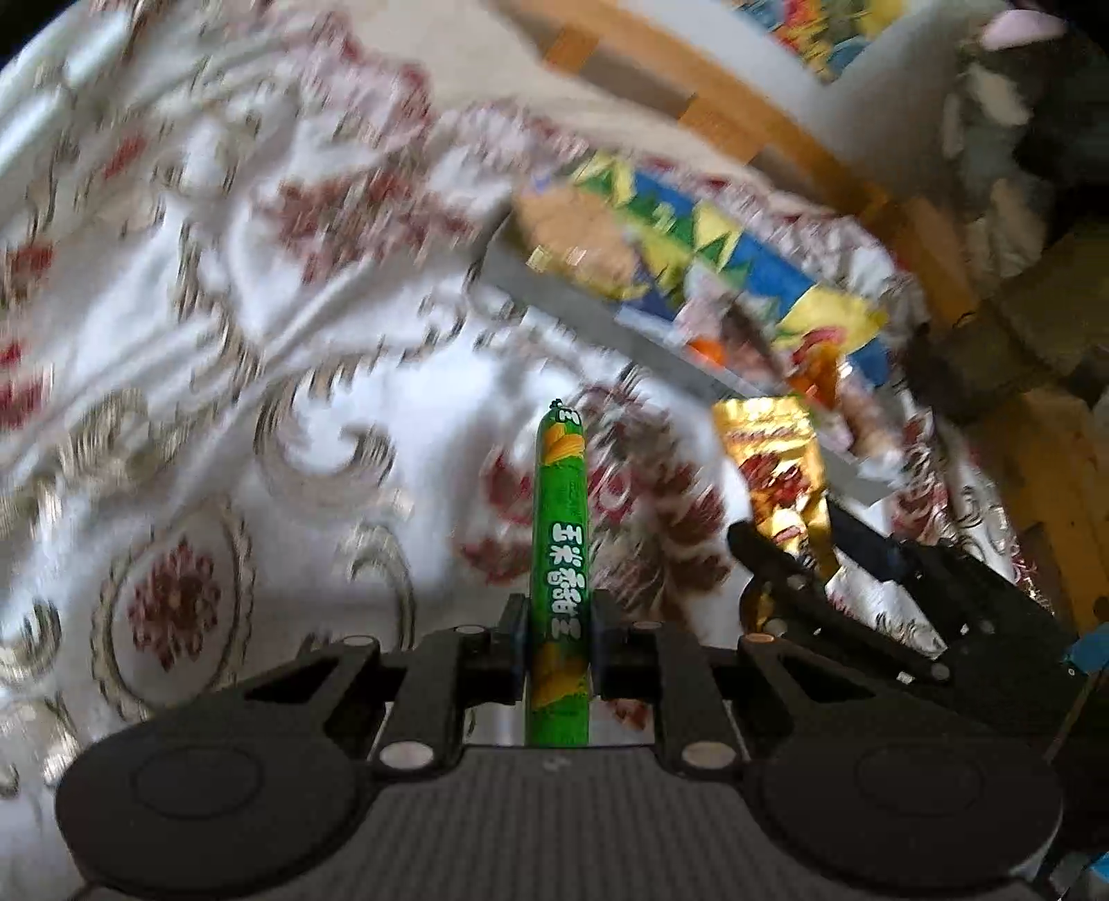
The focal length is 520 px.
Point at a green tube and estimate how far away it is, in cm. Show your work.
Pixel: (560, 527)
Opposite edges: (532, 572), (587, 574)
Size in the image = √((587 - 532)² + (574 - 572)²) = 55 px
True size ≈ 1.6 cm
Depth = focal length × true size / size in the image = 520 × 1.6 / 55 = 15.1 cm
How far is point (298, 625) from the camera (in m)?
0.16
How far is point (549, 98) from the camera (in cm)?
42.7
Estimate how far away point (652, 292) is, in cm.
33.4
